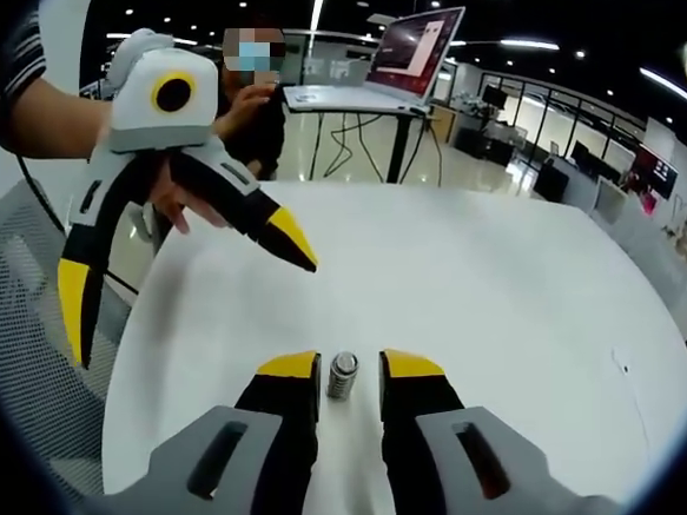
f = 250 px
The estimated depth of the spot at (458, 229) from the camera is 0.363 metres.
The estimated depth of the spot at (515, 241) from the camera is 0.360 metres.
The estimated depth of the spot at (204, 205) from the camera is 0.169 metres.
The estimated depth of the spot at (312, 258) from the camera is 0.167 metres.
